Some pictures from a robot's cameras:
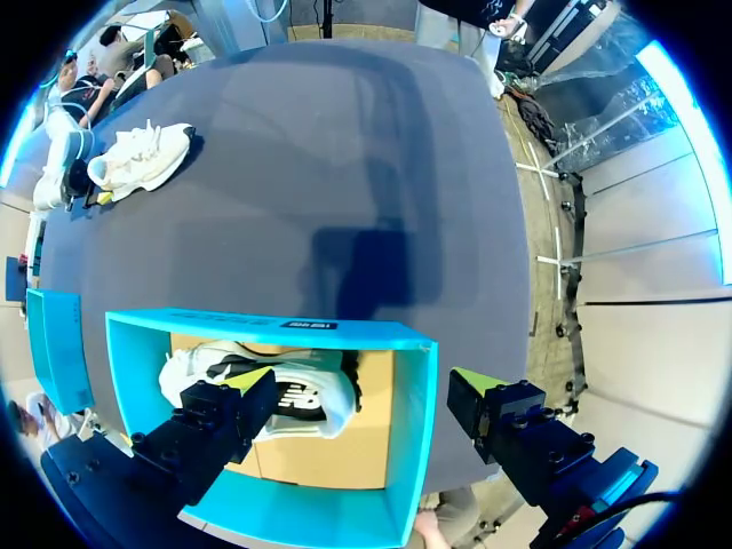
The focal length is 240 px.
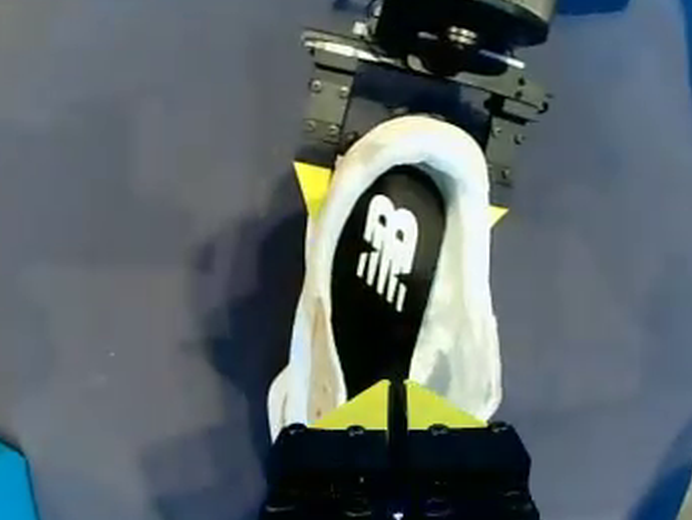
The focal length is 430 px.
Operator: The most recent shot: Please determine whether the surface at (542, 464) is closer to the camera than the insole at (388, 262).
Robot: no
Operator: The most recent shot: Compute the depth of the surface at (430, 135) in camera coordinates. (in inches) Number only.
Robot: 6.1
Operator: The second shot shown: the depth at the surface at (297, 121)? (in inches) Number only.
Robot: 10.7
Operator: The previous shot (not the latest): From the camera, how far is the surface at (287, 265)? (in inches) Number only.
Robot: 12.5
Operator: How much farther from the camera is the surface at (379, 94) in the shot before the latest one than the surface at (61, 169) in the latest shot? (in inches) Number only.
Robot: 3.6
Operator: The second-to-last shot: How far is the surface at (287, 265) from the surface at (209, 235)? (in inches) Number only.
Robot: 5.6
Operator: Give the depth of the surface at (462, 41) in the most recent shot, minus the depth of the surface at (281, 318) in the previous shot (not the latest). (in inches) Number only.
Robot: -5.8
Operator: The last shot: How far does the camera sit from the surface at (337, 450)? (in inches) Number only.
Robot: 3.2
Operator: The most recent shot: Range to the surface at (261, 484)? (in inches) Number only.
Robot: 10.6
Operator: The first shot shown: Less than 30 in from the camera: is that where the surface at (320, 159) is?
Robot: yes
